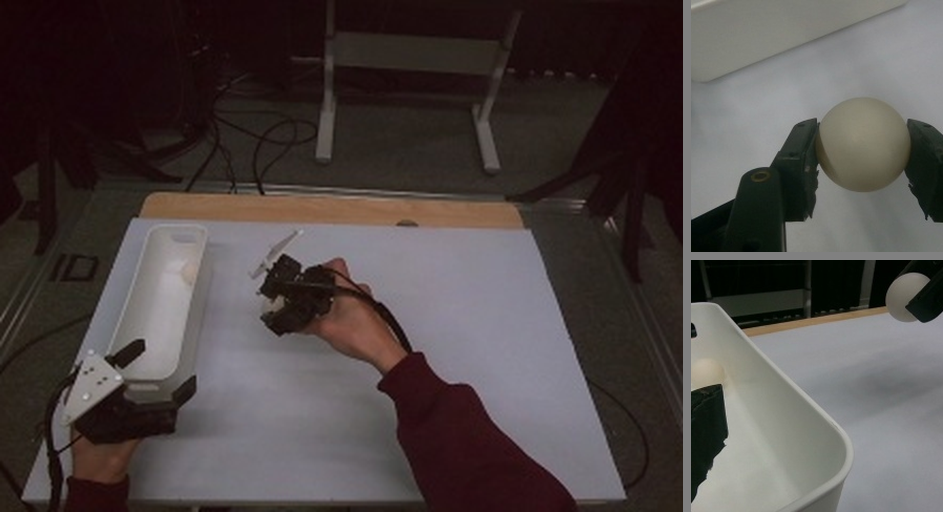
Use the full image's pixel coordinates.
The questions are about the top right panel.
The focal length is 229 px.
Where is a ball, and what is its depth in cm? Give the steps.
Location: (863, 145)
Edges: (817, 145), (909, 145)
Size in pixels = 909 - 817 = 92 px
Actual size ~ 3.2 cm
Distance = focal length * actual size / size in pixels = 229 * 3.2 / 92 = 8.0 cm
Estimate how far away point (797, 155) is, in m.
0.065
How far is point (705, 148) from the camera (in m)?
0.214
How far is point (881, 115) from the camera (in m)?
0.078
